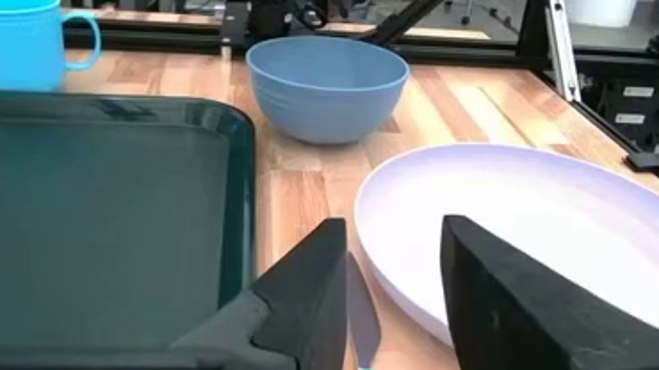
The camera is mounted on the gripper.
How far off is the surface at <22, 141> from whoever took this picture?

approximately 19.3in

Need depth of the surface at <214, 306> from the camera.

approximately 13.5in

What depth would a depth sensor at the camera report for the surface at <620, 253>?

approximately 16.9in

From where the camera stands, is the surface at <202, 29> or the surface at <335, 363> closer?

the surface at <335, 363>

Which of the surface at <517, 356> and the surface at <314, 116> is at the front, depth-wise?

the surface at <517, 356>

The surface at <202, 29> is how far from the surface at <517, 356>?

approximately 30.1in

